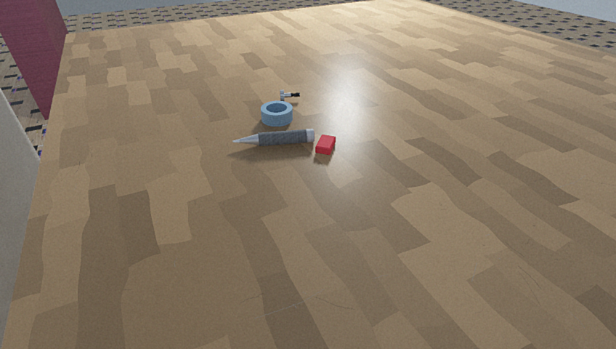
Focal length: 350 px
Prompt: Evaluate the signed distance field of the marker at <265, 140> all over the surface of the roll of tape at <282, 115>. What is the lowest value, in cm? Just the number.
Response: 3.8

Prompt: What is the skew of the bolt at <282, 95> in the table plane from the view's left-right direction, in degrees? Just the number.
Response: 7

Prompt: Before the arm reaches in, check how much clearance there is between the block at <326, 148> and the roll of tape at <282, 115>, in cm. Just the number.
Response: 6.8

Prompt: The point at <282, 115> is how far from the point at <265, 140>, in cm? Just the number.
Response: 6.4

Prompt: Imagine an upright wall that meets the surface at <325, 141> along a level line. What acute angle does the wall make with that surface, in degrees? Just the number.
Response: 90

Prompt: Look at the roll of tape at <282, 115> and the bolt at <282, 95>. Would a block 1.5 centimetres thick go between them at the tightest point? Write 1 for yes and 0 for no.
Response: 1

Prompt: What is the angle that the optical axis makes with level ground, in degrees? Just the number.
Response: 37

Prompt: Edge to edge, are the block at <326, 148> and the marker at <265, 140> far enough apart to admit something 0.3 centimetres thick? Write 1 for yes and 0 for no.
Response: 1

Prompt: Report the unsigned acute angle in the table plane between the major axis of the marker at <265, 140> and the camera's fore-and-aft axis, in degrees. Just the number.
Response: 81

